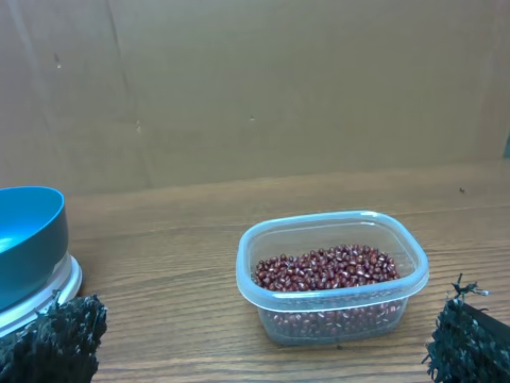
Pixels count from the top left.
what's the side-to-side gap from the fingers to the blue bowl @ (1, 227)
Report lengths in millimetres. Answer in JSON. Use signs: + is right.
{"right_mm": -313}
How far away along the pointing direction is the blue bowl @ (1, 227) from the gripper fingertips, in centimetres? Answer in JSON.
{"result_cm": 26}
